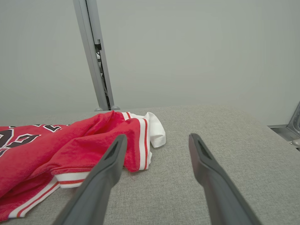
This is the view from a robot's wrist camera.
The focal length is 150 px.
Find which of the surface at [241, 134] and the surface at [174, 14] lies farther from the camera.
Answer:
The surface at [174, 14]
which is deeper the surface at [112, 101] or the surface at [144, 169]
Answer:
The surface at [112, 101]
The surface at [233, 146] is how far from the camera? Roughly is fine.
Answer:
27 cm
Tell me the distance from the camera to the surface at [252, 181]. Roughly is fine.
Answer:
20 cm
